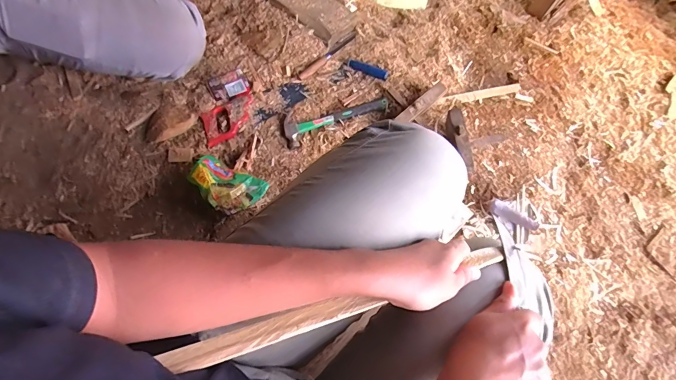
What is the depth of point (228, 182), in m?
0.75
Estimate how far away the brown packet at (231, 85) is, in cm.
91.6
